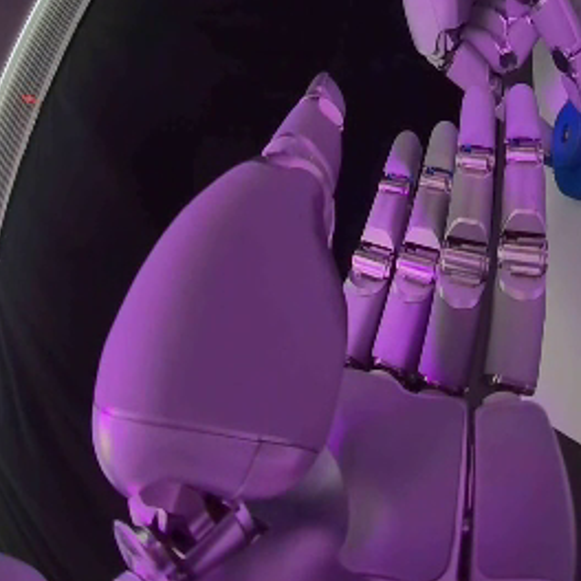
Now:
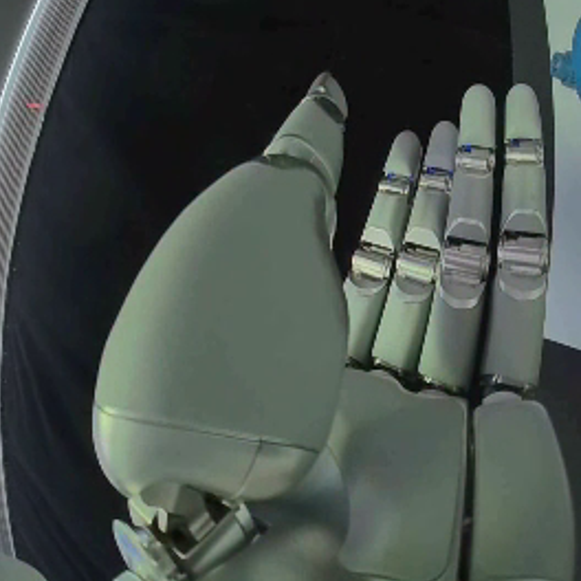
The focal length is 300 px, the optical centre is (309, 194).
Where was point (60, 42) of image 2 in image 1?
[61, 39]
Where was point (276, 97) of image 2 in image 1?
[270, 122]
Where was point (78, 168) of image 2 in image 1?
[70, 168]
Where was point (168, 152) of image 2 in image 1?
[161, 164]
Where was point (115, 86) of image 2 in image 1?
[112, 91]
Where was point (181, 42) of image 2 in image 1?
[180, 55]
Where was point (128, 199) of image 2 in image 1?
[119, 205]
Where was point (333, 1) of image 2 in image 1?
[332, 31]
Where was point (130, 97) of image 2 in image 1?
[127, 104]
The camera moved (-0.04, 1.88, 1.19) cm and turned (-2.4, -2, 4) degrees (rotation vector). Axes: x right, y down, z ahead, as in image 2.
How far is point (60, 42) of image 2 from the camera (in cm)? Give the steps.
Same point in image 1: (61, 39)
Lens distortion: too large to triangulate
Estimated depth ≈ 82.7 cm
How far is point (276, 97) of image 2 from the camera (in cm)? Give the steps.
Same point in image 1: (270, 122)
Lens distortion: too large to triangulate
Estimated depth ≈ 64.6 cm
